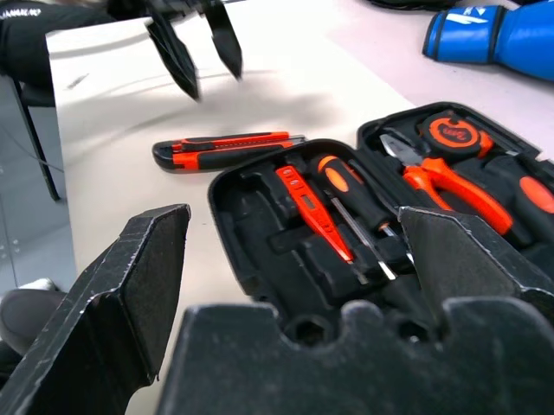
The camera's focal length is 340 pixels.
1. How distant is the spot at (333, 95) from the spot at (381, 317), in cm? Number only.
38.6
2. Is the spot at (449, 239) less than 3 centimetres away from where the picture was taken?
nope
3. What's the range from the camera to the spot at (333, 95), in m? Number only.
0.404
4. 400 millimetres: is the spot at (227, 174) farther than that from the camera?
nope
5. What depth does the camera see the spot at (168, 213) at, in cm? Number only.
8.3
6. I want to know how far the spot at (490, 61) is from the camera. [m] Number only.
0.439
